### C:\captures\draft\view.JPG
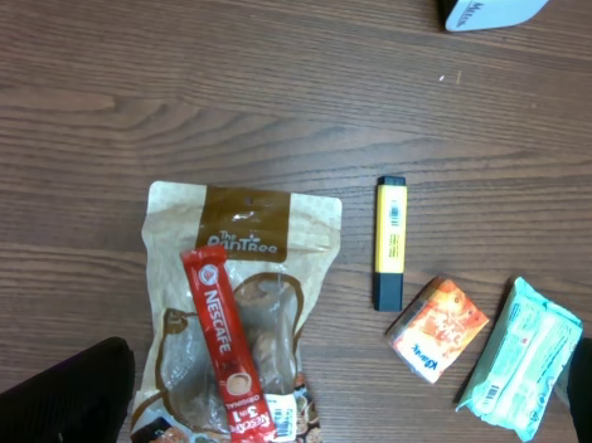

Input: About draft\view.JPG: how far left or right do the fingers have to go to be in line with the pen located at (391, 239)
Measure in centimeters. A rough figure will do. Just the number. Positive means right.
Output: 4
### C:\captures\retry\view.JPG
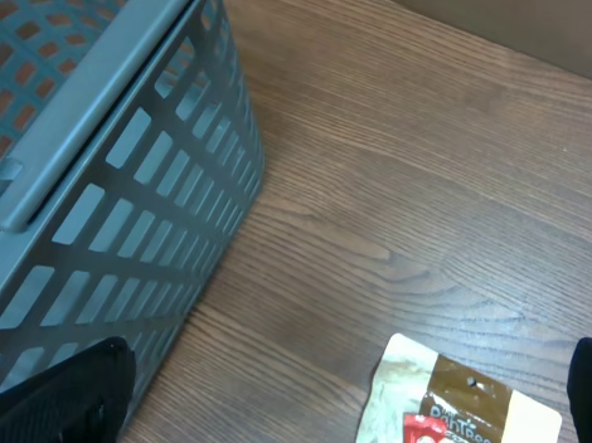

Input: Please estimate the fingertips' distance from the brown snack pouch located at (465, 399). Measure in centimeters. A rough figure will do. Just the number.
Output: 29
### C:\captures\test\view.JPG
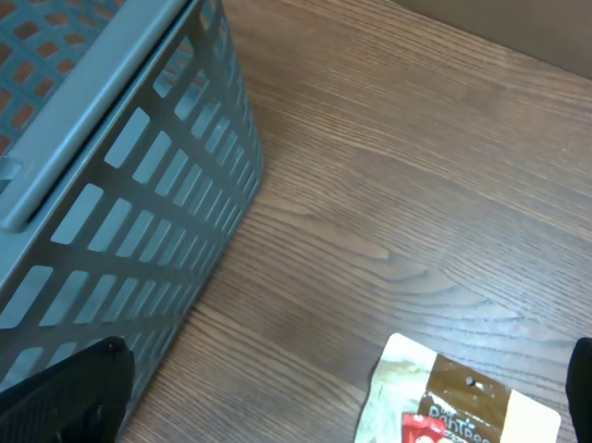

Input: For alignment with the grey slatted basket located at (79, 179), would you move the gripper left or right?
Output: left
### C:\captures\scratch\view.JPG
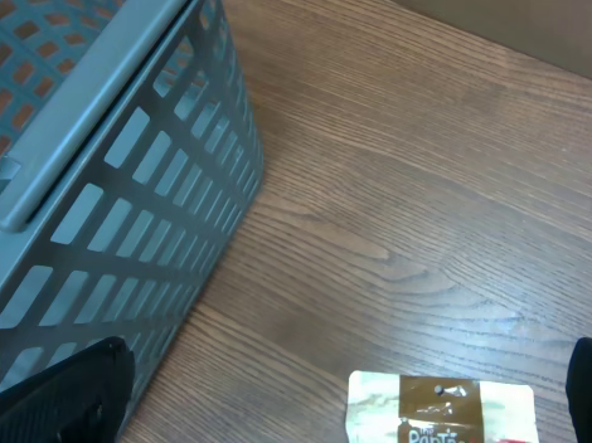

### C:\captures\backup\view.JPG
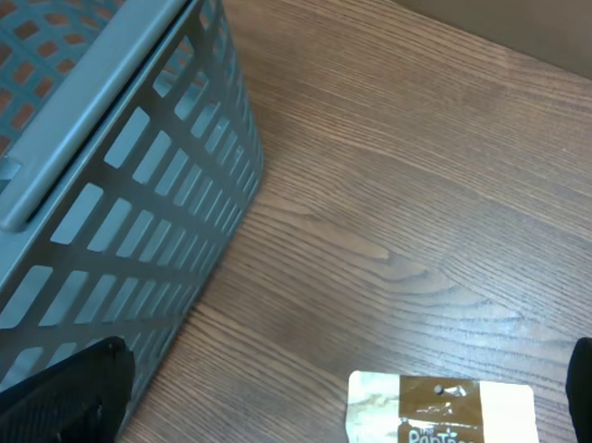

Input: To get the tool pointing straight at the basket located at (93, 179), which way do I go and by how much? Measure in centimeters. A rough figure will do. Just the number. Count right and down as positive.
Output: -9, -2
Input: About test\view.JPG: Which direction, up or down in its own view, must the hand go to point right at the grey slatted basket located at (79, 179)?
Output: up
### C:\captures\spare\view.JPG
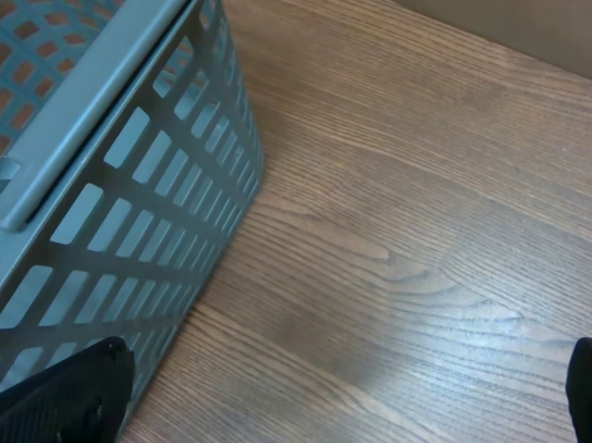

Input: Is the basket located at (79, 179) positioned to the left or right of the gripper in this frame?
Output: left
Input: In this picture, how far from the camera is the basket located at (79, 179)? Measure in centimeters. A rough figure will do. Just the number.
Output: 14
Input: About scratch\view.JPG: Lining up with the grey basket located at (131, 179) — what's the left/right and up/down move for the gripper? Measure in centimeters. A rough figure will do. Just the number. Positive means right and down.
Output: -9, -1
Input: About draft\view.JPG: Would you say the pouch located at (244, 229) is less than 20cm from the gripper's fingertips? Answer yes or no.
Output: No
